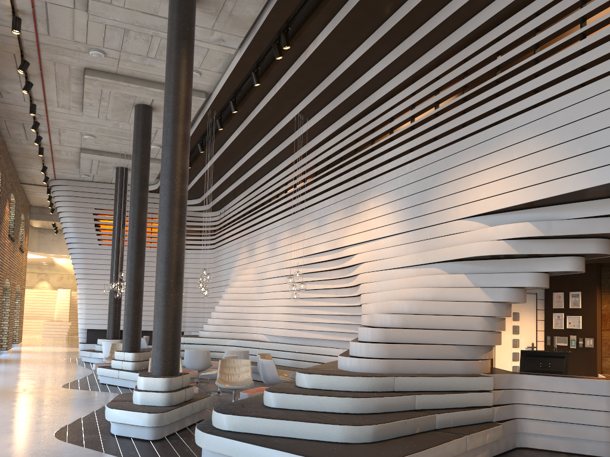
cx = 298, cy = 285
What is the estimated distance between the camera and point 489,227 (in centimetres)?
646

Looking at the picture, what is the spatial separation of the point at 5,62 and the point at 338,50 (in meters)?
6.34

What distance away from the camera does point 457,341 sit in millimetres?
6414

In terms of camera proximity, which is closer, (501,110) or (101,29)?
(501,110)

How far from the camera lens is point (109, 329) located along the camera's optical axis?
15.9 metres

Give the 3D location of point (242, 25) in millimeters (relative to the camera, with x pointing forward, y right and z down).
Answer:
(8090, -865, -4009)

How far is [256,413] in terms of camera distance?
5288 mm

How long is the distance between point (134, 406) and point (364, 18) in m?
6.12

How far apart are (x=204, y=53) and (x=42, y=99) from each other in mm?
4519

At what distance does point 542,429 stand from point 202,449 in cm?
411

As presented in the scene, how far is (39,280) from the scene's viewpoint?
36718 mm

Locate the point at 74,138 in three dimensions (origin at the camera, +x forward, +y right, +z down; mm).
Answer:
(14050, -6012, -3935)

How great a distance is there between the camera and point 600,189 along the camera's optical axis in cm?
519

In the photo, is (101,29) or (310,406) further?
(101,29)

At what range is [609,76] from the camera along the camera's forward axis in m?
4.99

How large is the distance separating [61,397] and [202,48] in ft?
21.6

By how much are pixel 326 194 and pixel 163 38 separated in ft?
13.3

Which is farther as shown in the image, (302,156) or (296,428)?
(302,156)

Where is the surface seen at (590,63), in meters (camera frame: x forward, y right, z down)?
(5.23, 2.90, -2.21)

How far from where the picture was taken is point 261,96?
10530 mm

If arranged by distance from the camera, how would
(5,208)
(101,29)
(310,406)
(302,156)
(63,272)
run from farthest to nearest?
1. (63,272)
2. (5,208)
3. (302,156)
4. (101,29)
5. (310,406)

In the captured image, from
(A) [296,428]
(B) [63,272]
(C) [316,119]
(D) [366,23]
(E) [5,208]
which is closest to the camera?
(A) [296,428]

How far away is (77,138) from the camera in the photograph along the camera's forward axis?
46.1 ft
